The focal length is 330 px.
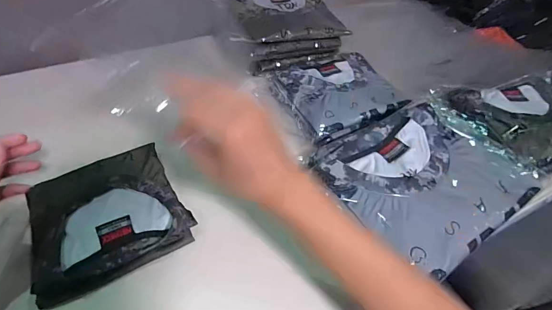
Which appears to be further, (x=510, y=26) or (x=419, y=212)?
(x=510, y=26)

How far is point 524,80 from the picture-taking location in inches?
21.66

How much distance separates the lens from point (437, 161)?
45.7cm

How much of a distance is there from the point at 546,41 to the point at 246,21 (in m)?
1.006

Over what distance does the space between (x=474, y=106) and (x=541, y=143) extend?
10.0cm

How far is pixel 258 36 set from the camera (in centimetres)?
57.1

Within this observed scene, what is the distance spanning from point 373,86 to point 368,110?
0.233ft

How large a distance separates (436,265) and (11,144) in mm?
488

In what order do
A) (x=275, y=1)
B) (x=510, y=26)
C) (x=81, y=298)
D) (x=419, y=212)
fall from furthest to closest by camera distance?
1. (x=510, y=26)
2. (x=275, y=1)
3. (x=419, y=212)
4. (x=81, y=298)

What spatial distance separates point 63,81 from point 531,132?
2.485 ft

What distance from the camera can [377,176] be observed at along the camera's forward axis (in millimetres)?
442

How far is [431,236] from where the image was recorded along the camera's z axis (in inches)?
15.75

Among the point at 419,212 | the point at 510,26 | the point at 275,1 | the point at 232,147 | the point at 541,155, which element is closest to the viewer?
the point at 232,147

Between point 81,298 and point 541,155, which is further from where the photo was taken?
point 541,155

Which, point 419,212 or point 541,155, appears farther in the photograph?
point 541,155

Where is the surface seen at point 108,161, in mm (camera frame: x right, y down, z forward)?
(-235, 8, 450)

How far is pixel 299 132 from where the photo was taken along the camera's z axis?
54.8 centimetres

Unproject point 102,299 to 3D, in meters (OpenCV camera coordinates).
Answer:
(-0.198, 0.165, 0.372)

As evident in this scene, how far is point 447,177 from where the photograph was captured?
445 mm

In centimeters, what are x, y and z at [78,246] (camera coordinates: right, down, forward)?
(-22.6, 10.4, 37.0)

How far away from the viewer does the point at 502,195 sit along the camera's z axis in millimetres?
436

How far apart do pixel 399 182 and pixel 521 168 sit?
0.179 metres

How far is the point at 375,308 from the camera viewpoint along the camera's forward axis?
1.032 ft
